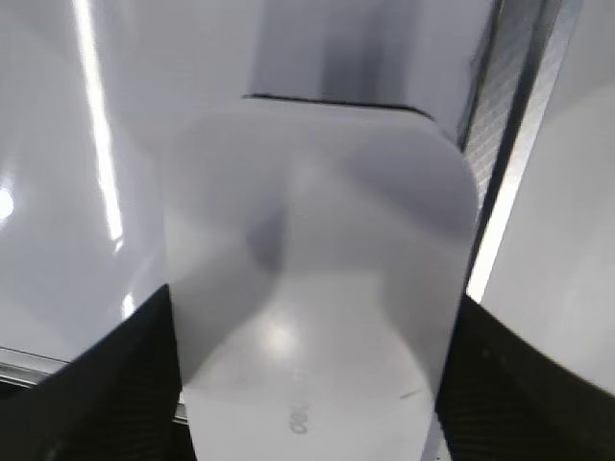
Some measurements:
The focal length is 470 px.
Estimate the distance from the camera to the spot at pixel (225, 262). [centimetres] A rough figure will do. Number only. 10
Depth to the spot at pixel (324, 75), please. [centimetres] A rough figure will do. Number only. 14
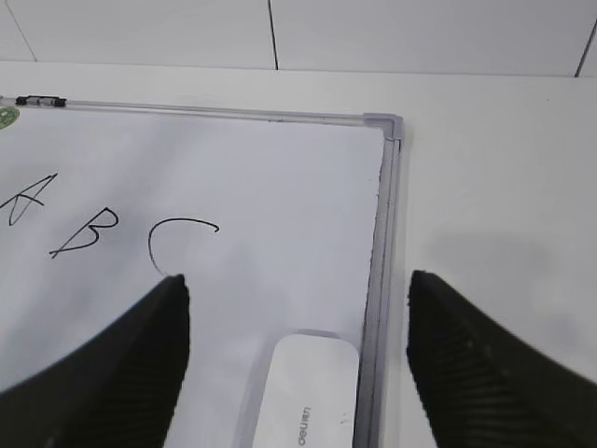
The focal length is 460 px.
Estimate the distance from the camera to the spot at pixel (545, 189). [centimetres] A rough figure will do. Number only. 46
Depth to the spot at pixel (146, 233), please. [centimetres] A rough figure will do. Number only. 45
